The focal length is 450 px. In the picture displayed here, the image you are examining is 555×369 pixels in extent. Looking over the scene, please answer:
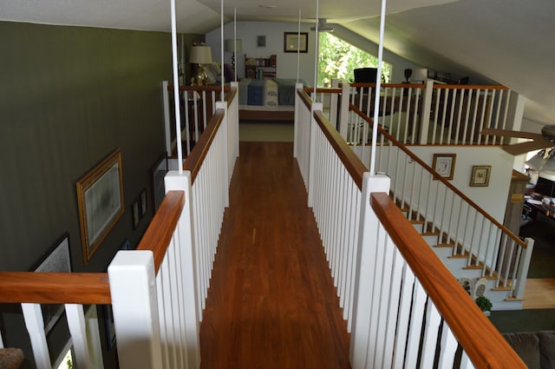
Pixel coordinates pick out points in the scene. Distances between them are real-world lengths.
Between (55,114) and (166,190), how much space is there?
5.94 ft

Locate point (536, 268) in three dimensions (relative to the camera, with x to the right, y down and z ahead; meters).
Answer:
(4.81, 1.56, 8.34)

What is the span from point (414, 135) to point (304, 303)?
218 inches

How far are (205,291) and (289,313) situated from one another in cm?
47

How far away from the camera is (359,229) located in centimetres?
183

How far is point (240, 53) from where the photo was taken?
12328 mm

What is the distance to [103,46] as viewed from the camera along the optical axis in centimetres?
399

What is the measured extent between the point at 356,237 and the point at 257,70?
424 inches

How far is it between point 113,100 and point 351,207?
3.00 m

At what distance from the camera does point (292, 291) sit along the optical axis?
267 centimetres

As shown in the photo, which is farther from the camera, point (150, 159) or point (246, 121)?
point (246, 121)

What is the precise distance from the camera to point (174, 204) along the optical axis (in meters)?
1.54

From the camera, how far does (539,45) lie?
4.90 metres

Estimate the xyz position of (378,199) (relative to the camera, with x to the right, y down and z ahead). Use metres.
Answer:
(0.37, 0.05, 1.63)

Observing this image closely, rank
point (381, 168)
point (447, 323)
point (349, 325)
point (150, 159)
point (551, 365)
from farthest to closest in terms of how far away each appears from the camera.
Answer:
point (381, 168) > point (150, 159) > point (551, 365) > point (349, 325) > point (447, 323)

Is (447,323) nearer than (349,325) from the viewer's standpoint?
Yes

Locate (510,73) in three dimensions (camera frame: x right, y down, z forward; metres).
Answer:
(3.34, -1.59, 6.45)

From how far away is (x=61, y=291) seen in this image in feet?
3.59

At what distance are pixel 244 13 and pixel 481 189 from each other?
5.22 meters

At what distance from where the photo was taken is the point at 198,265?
2.14m

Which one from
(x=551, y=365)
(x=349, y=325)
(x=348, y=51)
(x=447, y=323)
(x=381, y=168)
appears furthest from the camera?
(x=348, y=51)

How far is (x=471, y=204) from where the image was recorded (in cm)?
594

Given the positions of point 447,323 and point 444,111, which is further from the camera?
point 444,111
